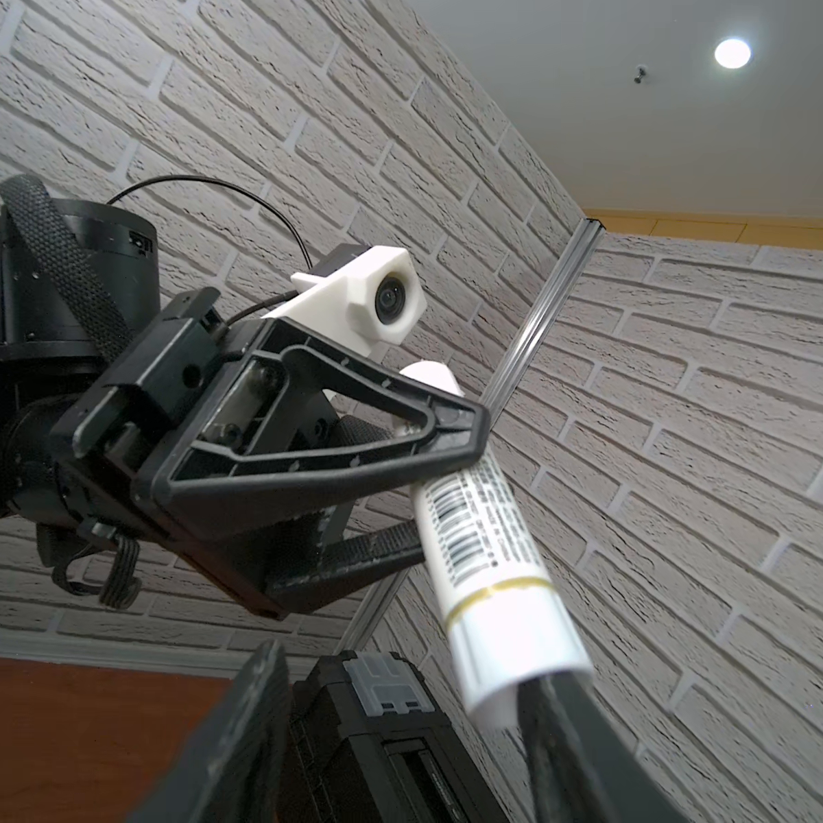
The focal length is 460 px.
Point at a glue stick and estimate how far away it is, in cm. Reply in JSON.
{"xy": [477, 507], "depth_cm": 10.6}
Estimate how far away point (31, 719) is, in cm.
55.2
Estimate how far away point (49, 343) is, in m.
0.19
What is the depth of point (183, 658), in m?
0.81
